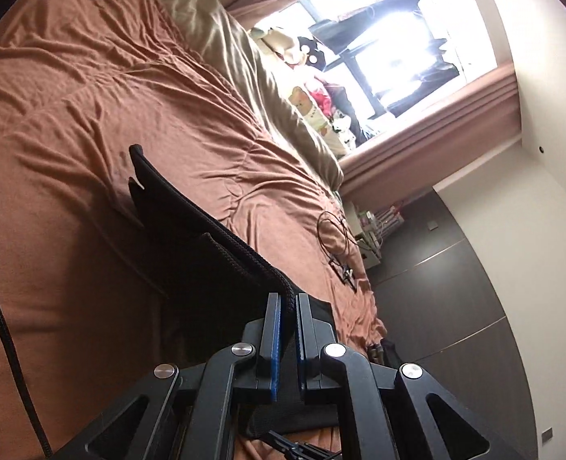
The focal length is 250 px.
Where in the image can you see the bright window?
(389, 34)

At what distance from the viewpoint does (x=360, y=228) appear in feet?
5.783

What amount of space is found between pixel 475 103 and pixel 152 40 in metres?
2.016

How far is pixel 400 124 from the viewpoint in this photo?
1.527 meters

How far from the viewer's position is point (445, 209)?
1.831m

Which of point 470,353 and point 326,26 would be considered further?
point 326,26

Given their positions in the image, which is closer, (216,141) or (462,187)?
(216,141)

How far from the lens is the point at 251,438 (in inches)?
9.80

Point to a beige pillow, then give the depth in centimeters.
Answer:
(243, 58), 83.5 centimeters

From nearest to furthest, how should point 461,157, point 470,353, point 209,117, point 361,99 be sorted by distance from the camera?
1. point 209,117
2. point 470,353
3. point 461,157
4. point 361,99

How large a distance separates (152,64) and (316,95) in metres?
1.354

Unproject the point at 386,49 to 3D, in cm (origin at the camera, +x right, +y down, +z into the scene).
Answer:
(87.8, -154.7, 158.2)

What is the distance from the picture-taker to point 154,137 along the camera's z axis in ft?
1.370

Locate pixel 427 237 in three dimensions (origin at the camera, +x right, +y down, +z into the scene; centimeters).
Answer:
(119.9, 6.0, 182.7)

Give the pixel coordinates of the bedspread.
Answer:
(80, 95)

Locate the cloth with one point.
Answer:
(202, 254)

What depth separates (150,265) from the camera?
0.927 ft

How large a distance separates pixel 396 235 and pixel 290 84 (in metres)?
1.503

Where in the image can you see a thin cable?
(336, 233)

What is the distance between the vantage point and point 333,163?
1.295m

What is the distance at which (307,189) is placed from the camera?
93.2cm

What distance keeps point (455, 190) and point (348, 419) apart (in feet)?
7.833
